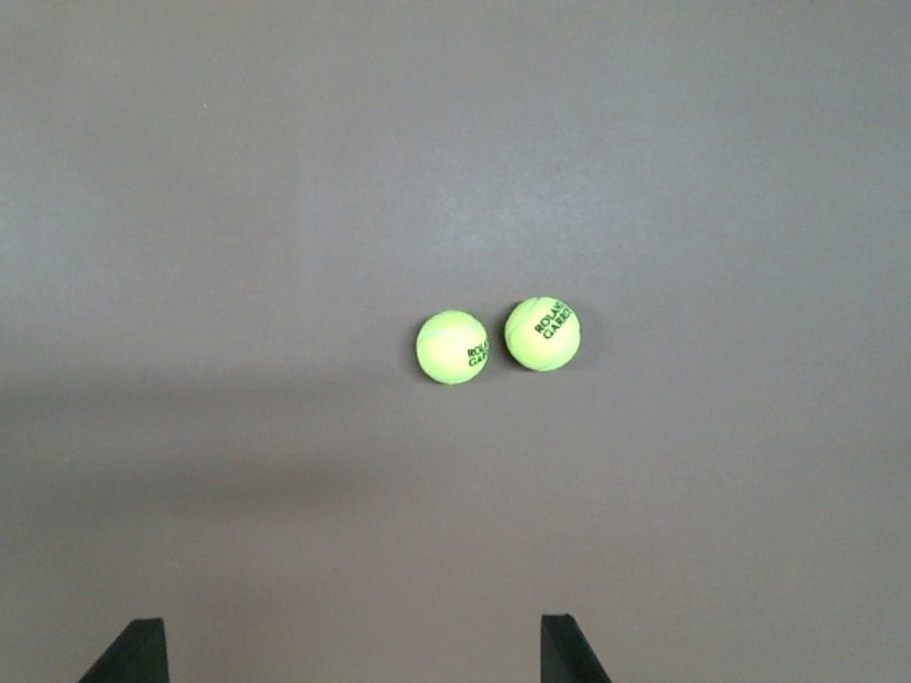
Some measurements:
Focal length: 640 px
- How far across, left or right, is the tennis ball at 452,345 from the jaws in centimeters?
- Right 6.5 centimeters.
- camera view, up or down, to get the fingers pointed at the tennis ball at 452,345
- Up.
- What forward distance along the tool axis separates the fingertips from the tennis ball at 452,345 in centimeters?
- 41.7 centimeters.
